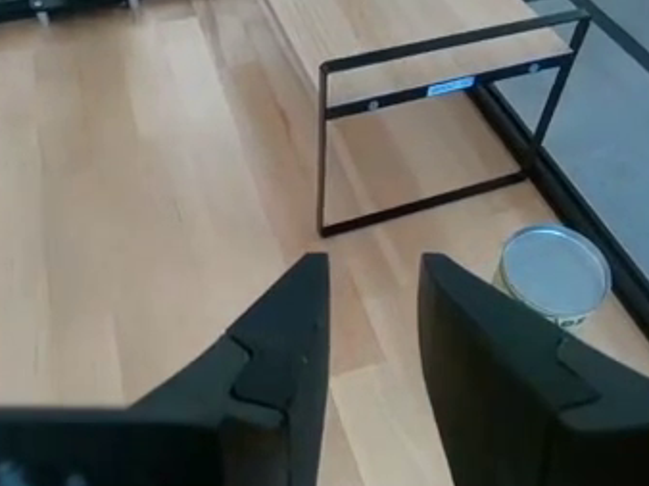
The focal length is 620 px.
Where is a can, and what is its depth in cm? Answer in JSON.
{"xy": [553, 273], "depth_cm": 39.5}
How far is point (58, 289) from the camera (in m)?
0.496
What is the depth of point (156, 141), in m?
0.604
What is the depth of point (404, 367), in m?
0.452
